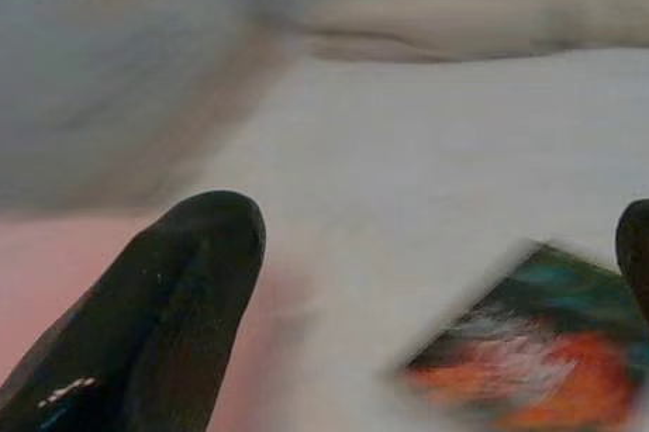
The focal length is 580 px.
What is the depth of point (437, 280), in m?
0.493
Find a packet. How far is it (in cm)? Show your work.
Position in the image: (542, 360)
Opposite edges: (469, 306), (641, 399)
Size in the image = √((641 − 469)² + (399 − 306)²) = 196 px
Physical size ≈ 13.5 cm
Distance from the camera = focal length × physical size / size in the image = 580 × 13.5 / 196 = 39.9 cm
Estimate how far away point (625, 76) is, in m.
0.940
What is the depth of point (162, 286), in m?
0.068
